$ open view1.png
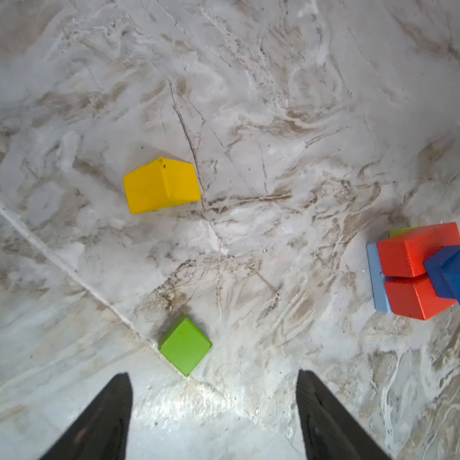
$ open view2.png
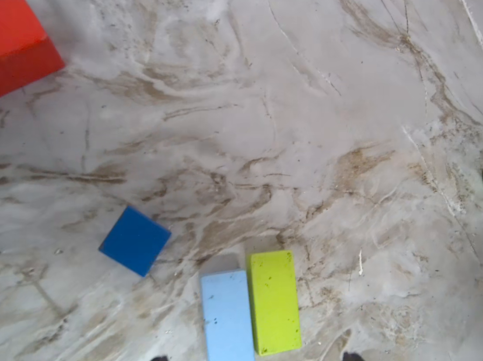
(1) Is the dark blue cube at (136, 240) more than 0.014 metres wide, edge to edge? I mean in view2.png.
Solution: Yes.
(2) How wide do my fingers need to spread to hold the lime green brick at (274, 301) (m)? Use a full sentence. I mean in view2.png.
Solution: The lime green brick at (274, 301) is roughly 0.031 metres across.
